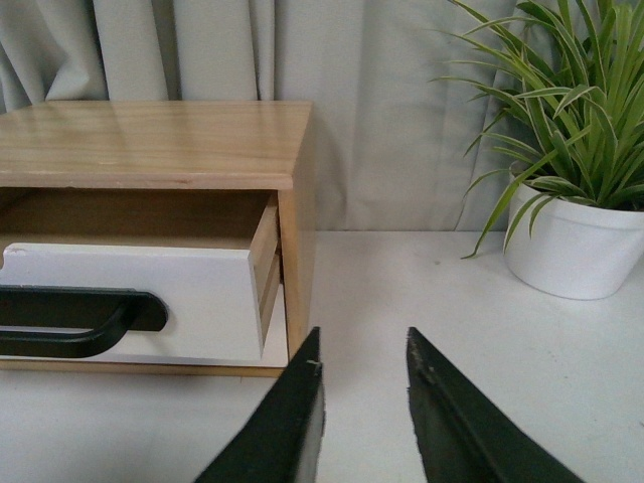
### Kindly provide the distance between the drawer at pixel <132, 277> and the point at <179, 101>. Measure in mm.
368 mm

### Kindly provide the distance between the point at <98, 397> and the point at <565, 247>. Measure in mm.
520 mm

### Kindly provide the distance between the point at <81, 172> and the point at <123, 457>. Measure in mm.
229 mm

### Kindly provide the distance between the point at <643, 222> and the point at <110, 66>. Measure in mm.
643 mm

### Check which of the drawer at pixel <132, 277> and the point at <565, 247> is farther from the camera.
the point at <565, 247>

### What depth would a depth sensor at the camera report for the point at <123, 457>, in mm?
324 mm

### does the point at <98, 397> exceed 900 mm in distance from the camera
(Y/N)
N

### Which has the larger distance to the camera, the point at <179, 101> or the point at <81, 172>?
the point at <179, 101>

